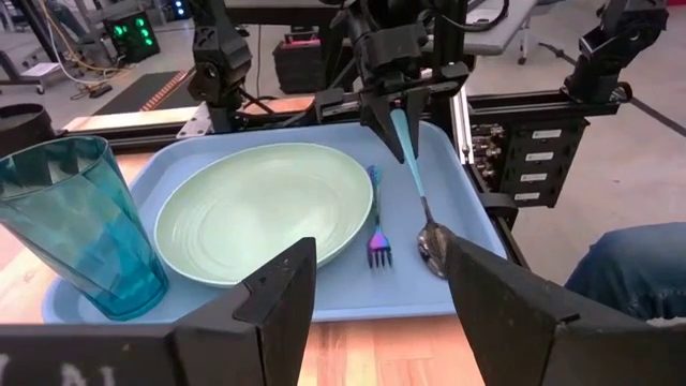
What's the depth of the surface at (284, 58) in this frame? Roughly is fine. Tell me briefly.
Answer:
About 2733 mm.
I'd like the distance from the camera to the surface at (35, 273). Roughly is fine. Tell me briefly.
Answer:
Estimated at 392 mm.
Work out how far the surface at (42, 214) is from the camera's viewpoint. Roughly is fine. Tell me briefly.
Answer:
Approximately 238 mm.
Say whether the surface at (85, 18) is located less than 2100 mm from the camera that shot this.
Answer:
Nope.
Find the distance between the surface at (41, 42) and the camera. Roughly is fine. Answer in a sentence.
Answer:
I'd estimate 3928 mm.
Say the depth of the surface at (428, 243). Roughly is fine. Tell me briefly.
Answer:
About 358 mm.
